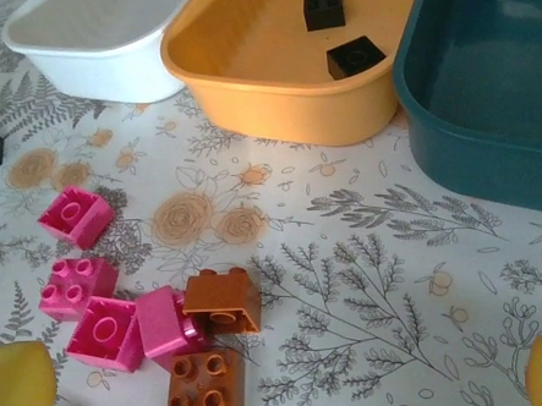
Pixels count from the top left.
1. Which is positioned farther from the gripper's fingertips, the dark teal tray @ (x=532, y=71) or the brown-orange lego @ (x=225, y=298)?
The dark teal tray.
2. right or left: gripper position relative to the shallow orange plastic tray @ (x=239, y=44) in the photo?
Right.
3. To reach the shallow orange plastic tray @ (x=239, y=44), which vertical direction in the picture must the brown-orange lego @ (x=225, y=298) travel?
Up.
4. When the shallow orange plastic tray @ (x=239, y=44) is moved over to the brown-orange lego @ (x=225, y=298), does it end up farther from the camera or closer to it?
Closer.
